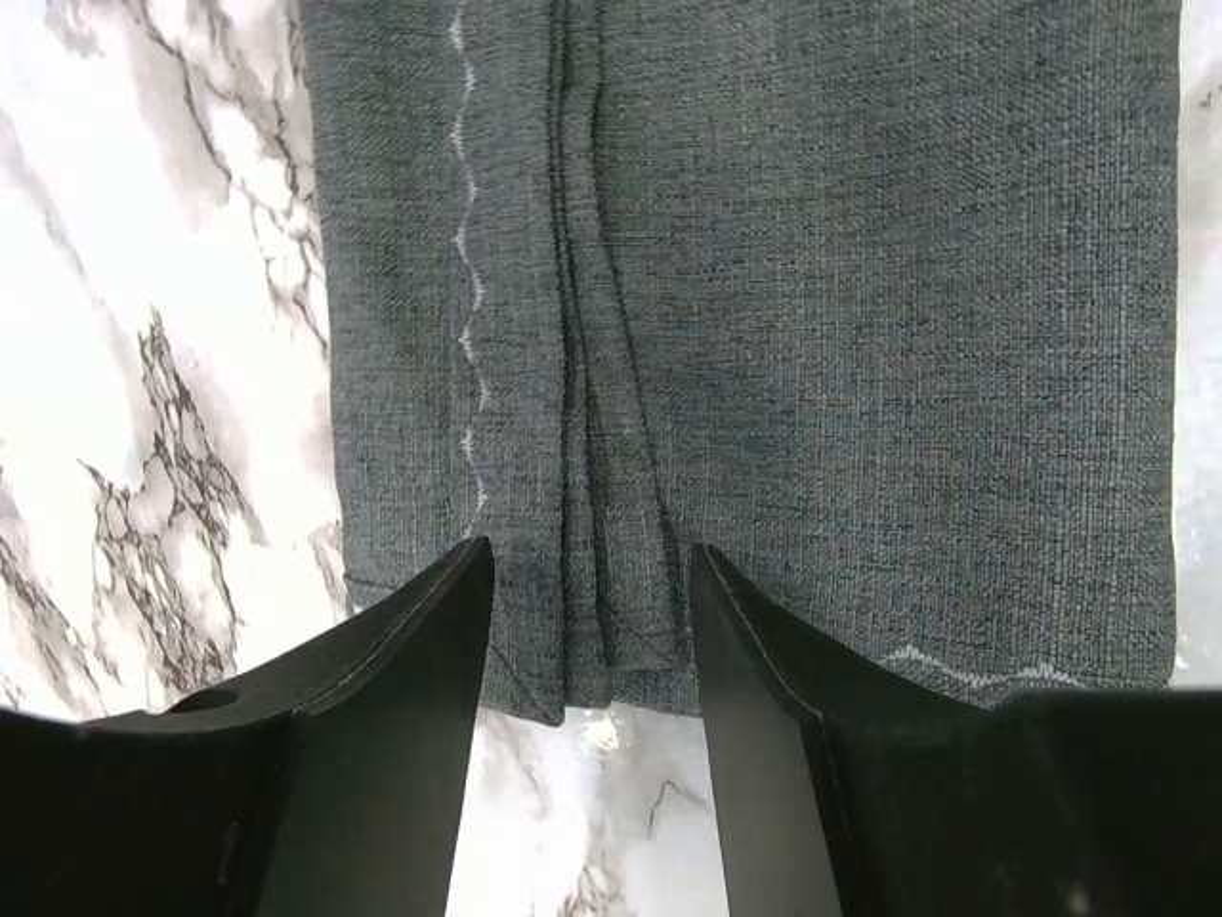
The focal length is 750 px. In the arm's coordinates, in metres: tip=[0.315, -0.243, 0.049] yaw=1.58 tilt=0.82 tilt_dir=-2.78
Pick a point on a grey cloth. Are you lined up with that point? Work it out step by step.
Grey cloth: at (795, 285)
Spot straight below the gripper: (609, 547)
Error right in the picture ~ 0.037 m
Error up in the picture ~ 0.055 m
Picture right, in the arm's axes = (cos(yaw), sin(yaw)) = (cos(1.58), sin(1.58)) = (-0.009, 1.000)
Picture up, in the arm's axes = (-sin(yaw), cos(yaw)) = (-1.000, -0.009)
Move = error right * picture right + error up * picture up = 0.037 * (-0.009, 1.000) + 0.055 * (-1.000, -0.009) = (-0.055, 0.037) m
Target = tip + move = (0.315, -0.243) + (-0.055, 0.037) = (0.260, -0.206) m
Distance to move = sqrt((-0.055)**2 + 0.037**2) = 0.066 m
Lined up (within 0.02 m)? 0.066 >= 0.02, so no
